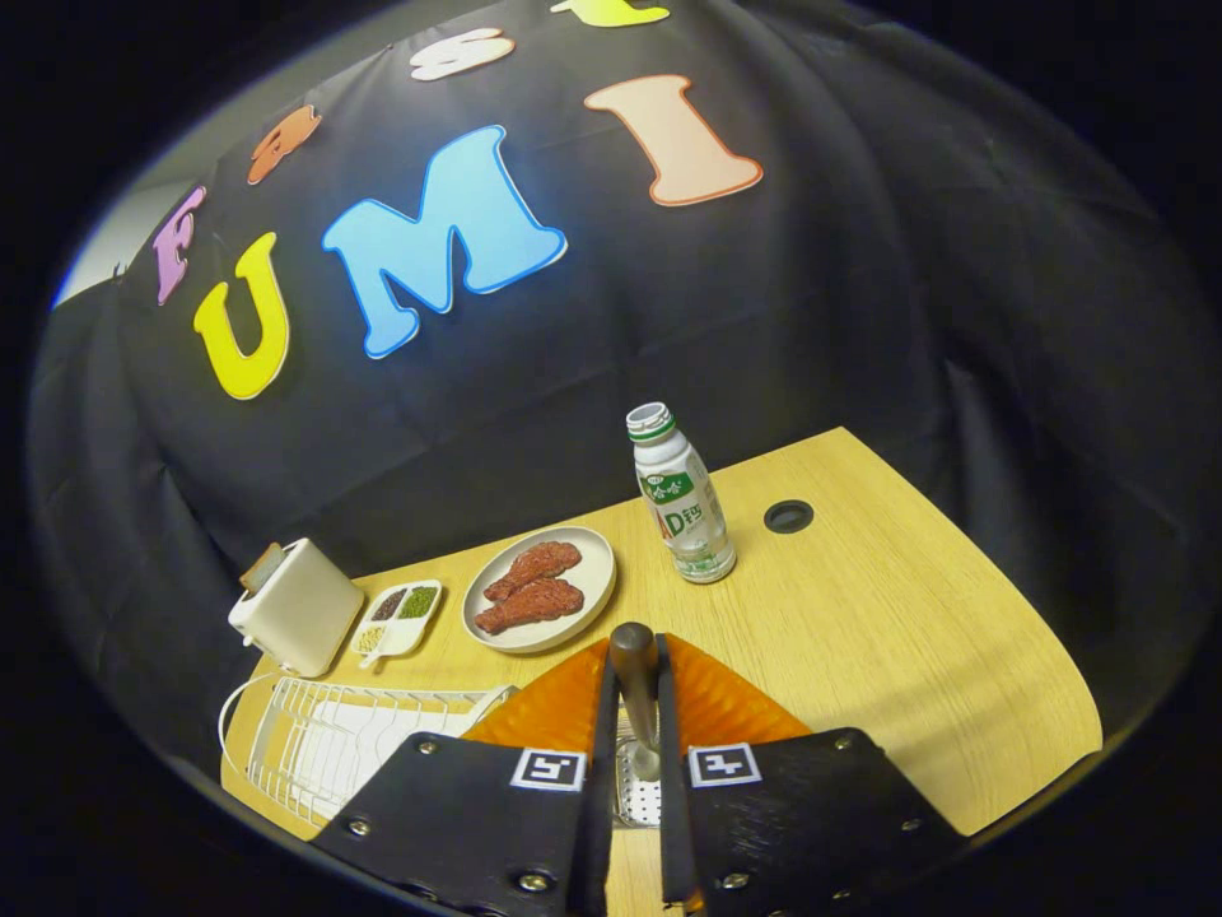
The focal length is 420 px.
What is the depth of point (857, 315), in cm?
50.1
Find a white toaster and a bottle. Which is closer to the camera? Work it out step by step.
White toaster: at (295, 615), depth ≈ 40.8 cm
Bottle: at (674, 482), depth ≈ 31.7 cm
Comparison: 31.7 < 40.8
Closer: bottle
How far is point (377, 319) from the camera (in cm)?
48.0
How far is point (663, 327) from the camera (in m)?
0.506
